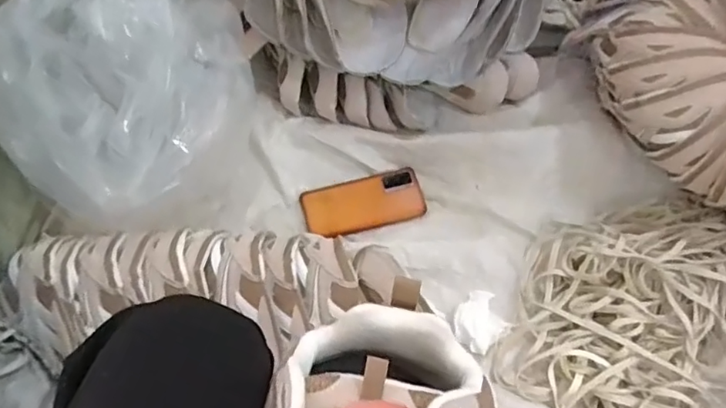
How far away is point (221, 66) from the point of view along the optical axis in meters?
0.683

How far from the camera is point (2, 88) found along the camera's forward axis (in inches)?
23.67

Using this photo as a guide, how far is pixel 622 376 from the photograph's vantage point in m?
0.622

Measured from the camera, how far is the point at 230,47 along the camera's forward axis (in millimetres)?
756

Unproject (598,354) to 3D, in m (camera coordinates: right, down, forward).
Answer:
(0.262, 0.167, 0.637)

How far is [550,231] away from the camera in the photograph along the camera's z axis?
2.466ft

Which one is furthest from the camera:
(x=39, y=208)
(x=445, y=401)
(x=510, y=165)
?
(x=510, y=165)

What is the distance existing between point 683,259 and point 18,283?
739mm

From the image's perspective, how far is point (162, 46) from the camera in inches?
23.70

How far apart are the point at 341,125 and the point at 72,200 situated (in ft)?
1.210

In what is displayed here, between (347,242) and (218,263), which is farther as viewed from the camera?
(347,242)

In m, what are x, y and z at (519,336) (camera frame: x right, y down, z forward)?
(0.184, 0.155, 0.673)

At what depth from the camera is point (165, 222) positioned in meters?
0.765

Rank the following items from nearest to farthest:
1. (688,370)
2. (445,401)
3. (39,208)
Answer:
(445,401) < (688,370) < (39,208)

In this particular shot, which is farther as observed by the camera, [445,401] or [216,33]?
[216,33]

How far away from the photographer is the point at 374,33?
0.791 m

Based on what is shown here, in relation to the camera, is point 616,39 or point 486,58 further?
point 486,58

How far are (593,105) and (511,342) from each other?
359 millimetres

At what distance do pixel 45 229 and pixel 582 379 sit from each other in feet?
2.207

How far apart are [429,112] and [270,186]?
265mm

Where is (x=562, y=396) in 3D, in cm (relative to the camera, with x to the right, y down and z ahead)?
(21.8, 21.2, 62.8)

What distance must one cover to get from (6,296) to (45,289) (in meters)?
0.055

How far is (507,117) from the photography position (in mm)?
828
